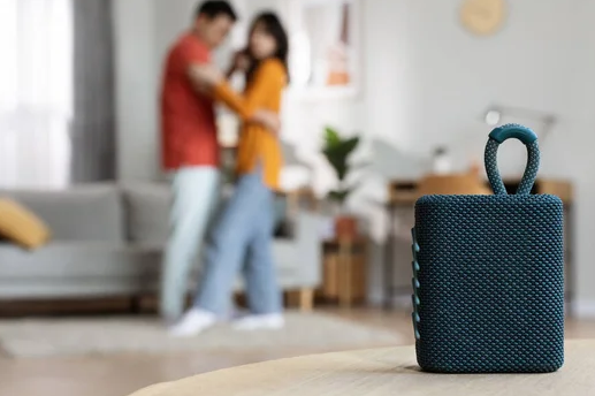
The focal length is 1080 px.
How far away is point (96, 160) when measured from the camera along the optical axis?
723 centimetres

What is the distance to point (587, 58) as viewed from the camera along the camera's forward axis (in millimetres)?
6131

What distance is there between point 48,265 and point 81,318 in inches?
14.2

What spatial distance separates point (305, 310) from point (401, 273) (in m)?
1.09

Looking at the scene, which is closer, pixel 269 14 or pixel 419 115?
pixel 269 14

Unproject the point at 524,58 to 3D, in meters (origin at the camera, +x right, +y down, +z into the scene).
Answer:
(1.33, -0.82, 6.36)

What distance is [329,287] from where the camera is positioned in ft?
22.1

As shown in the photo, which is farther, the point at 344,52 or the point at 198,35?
the point at 344,52

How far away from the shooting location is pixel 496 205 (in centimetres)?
77

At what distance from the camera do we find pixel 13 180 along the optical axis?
6.89 meters

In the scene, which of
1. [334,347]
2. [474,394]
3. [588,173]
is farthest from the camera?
[588,173]

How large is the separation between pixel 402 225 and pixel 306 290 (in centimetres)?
110

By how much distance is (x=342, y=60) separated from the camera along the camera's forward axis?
7029 millimetres

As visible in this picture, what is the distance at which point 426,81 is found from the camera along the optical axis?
6687mm

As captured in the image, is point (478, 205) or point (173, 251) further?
point (173, 251)

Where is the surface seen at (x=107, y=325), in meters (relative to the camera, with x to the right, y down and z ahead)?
(-0.91, 0.61, 5.18)

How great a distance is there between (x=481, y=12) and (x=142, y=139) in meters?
2.56

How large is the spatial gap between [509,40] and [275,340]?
113 inches

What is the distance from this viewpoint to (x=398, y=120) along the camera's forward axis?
6.79m

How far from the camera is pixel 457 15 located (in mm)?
6582

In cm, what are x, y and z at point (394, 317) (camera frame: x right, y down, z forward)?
(53, 65, 587)

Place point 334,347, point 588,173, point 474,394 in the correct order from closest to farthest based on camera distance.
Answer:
point 474,394 → point 334,347 → point 588,173

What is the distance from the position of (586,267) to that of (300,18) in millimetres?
2487
